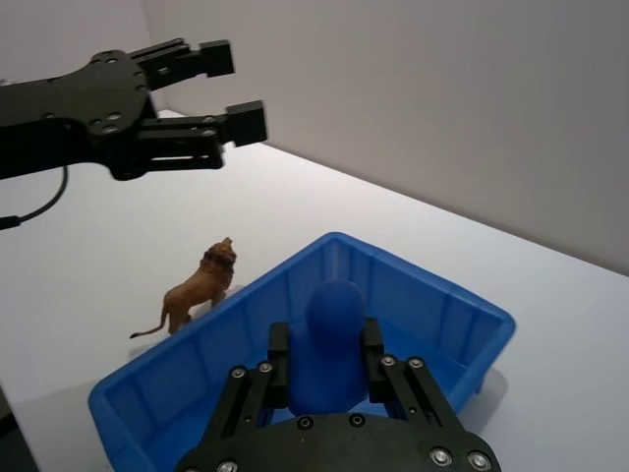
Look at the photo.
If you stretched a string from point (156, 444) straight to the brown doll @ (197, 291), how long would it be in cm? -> I get 12.6 centimetres.
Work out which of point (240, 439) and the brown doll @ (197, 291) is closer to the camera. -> Point (240, 439) is in front.
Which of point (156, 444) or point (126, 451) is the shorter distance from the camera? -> Should be point (126, 451).
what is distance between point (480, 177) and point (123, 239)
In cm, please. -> The distance is about 46.3 centimetres.
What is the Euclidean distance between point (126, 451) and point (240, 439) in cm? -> Roughly 14.4 centimetres in a straight line.
